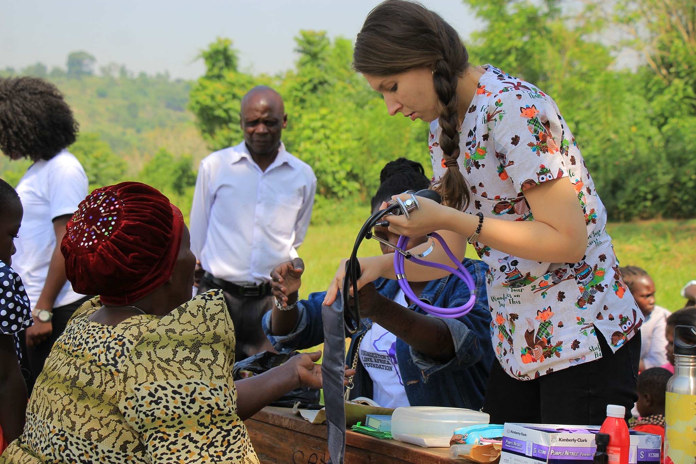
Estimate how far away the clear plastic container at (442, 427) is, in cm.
195.3
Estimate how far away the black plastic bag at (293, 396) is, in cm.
270.1
